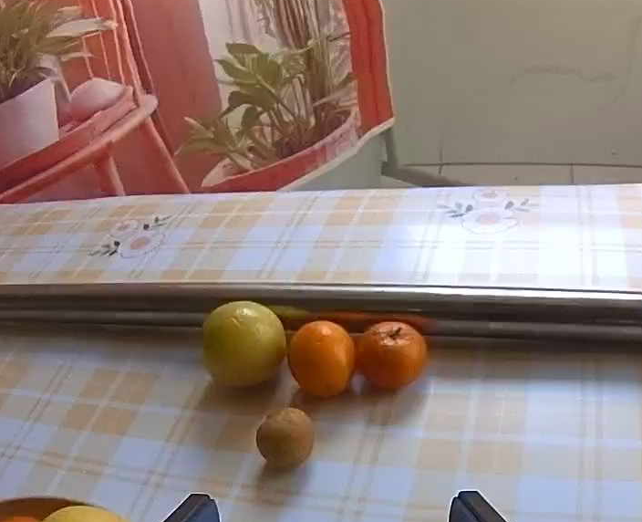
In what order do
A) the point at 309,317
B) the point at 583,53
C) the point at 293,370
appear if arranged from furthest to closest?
the point at 583,53 → the point at 309,317 → the point at 293,370

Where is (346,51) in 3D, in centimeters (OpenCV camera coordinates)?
(4.6, -38.5, 121.0)

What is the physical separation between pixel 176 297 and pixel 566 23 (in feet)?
3.84

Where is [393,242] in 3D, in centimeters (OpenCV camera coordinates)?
(4.9, -1.3, 46.6)

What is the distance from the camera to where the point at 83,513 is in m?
0.25

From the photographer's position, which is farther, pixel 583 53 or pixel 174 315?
pixel 583 53

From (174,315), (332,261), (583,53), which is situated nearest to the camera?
(174,315)

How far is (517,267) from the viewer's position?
1.364ft

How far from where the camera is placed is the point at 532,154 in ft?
4.82

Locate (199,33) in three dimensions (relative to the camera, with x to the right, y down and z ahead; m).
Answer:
(-0.185, -0.352, 0.996)

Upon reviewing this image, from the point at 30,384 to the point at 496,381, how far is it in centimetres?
29.2

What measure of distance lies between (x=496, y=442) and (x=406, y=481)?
4.7 cm

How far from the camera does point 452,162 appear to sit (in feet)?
5.00

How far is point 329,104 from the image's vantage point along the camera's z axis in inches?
47.72

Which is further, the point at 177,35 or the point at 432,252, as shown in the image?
the point at 177,35

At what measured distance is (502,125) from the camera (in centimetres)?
145.1

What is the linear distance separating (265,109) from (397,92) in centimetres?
40.4

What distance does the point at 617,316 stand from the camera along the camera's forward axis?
0.33 m

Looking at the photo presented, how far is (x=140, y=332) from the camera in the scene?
43.6 centimetres

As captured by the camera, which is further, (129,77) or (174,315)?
(129,77)

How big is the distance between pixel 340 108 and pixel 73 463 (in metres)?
0.98

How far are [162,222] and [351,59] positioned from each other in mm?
764

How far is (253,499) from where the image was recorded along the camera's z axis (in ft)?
1.01
